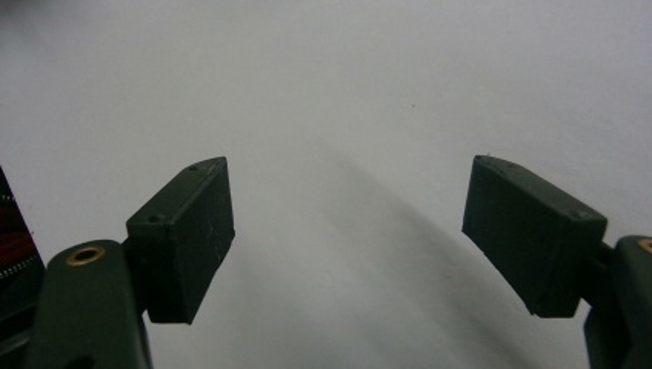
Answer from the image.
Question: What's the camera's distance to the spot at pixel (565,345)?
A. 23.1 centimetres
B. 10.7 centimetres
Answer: B

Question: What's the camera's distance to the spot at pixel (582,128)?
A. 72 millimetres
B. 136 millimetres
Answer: B

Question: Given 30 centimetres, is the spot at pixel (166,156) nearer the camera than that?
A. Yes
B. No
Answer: A

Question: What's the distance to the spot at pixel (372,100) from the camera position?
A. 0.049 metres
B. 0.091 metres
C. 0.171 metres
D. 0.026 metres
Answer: C

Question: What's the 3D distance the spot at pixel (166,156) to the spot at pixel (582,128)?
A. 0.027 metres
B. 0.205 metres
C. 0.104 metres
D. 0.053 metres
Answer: B

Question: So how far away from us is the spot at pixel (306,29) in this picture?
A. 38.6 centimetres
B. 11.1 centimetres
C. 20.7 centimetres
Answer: C

